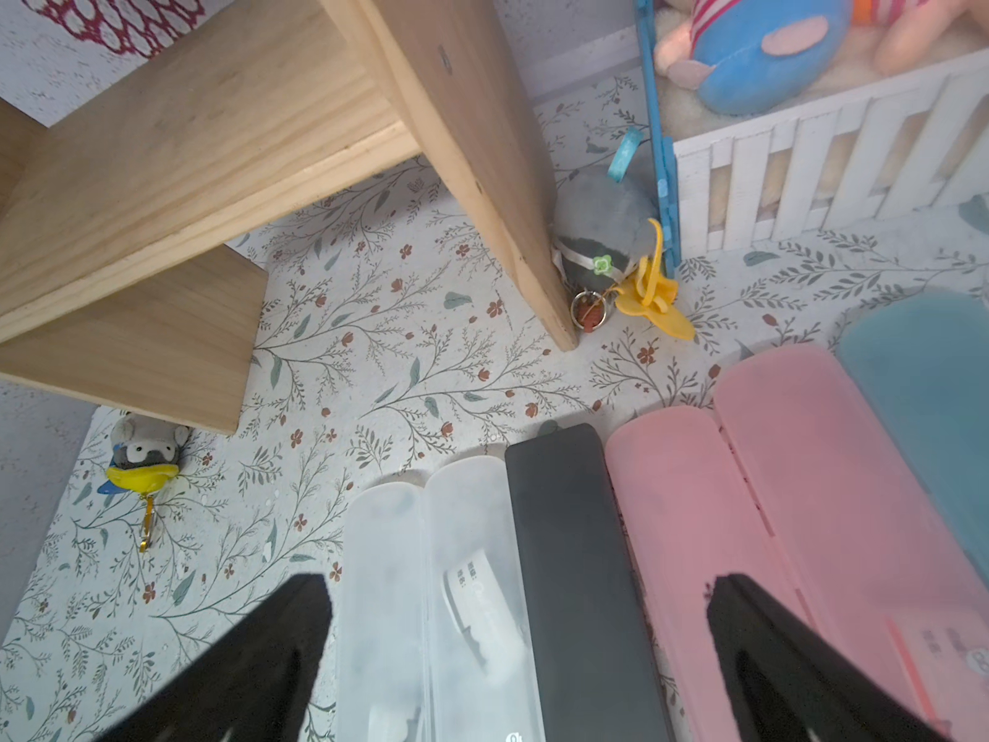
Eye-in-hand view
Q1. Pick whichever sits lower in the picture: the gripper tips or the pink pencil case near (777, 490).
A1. The gripper tips.

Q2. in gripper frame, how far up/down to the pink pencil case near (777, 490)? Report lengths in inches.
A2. down by 3.5

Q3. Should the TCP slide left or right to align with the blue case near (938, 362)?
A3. right

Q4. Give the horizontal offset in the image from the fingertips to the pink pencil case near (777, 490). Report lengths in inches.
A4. right by 6.1

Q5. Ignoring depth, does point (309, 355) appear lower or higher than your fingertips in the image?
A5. Higher.

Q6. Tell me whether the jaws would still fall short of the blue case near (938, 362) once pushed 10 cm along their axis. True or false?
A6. True.

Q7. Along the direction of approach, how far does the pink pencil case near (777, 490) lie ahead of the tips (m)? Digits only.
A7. 0.131

